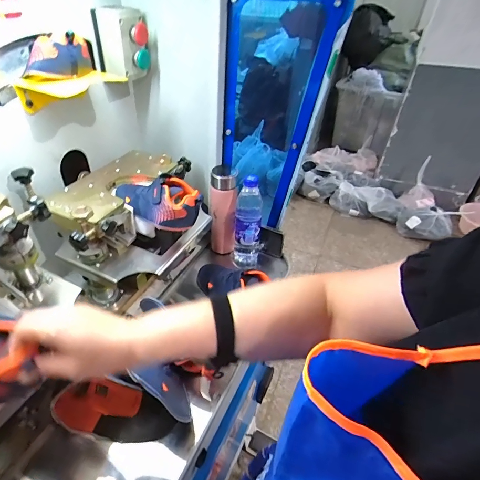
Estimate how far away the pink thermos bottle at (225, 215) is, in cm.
81.4
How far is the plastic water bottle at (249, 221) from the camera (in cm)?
78.5
